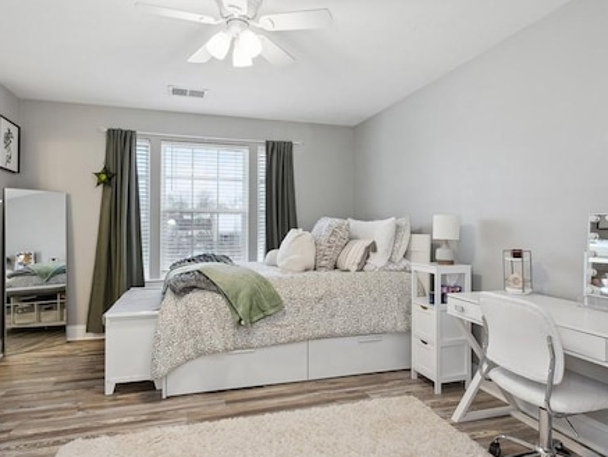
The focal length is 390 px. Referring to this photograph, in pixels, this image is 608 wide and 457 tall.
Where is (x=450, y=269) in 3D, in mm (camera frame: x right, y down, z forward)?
(1079, 308, 2921)

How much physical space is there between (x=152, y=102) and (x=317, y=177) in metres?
2.13

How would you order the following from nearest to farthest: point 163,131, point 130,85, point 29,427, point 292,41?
1. point 29,427
2. point 292,41
3. point 130,85
4. point 163,131

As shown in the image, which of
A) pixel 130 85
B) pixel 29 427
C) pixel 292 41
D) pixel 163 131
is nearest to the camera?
pixel 29 427

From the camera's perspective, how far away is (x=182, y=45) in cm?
289

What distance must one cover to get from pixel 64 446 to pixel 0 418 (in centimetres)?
66

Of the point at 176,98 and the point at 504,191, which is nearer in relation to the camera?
the point at 504,191

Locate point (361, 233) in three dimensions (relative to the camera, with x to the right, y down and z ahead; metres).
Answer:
(0.56, 0.05, 3.88)

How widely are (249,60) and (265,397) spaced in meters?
2.24

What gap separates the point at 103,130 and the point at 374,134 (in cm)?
306

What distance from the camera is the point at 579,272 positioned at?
2303 mm

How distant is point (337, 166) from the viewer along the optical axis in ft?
16.9

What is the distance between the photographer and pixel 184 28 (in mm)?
2651

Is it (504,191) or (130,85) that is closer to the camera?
(504,191)

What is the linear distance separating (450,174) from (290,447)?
2.51m

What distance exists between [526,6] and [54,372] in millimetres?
4270

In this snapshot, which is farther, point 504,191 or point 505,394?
point 504,191

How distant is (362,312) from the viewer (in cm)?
312

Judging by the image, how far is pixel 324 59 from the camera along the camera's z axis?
10.3ft

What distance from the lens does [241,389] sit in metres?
2.85

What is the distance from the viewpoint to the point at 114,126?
4310 millimetres

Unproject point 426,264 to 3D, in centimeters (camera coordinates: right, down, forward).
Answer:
(98, 29, 315)

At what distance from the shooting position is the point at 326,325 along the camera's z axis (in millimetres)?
3026
